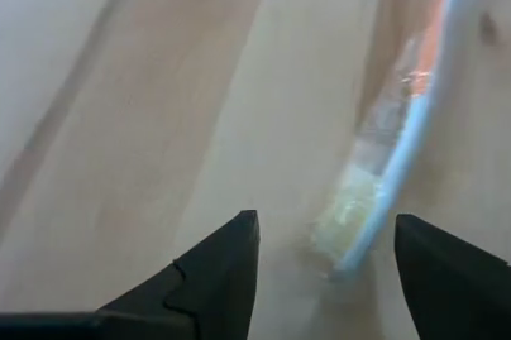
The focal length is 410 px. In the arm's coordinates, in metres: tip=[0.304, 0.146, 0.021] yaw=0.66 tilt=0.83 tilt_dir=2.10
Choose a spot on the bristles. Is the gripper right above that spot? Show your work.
Bristles: at (347, 216)
Where the gripper would land: (318, 244)
Gap right in the picture ≈ 0.009 m
Gap up in the picture ≈ 0.008 m
Picture right, in the arm's axes = (cos(yaw), sin(yaw)) = (cos(0.66), sin(0.66)) = (0.790, 0.613)
Picture up, in the arm's axes = (-sin(yaw), cos(yaw)) = (-0.613, 0.790)
Move = gap right · picture right + gap up · picture up = 0.009 · (0.790, 0.613) + 0.008 · (-0.613, 0.790) = (0.002, 0.012) m
Target = tip + move = (0.304, 0.146) + (0.002, 0.012) = (0.306, 0.158) m
Distance to move = √(0.002² + 0.012²) = 0.012 m
Lined up (within 0.02 m)? 0.012 < 0.02, so yes
